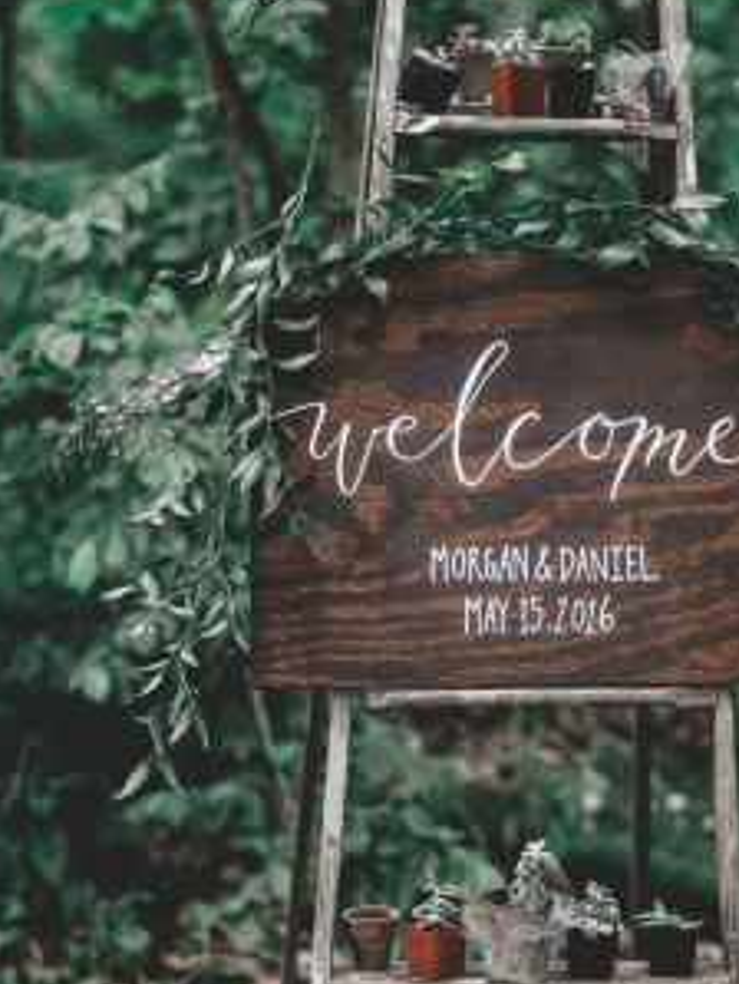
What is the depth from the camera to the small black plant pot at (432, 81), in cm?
337.9
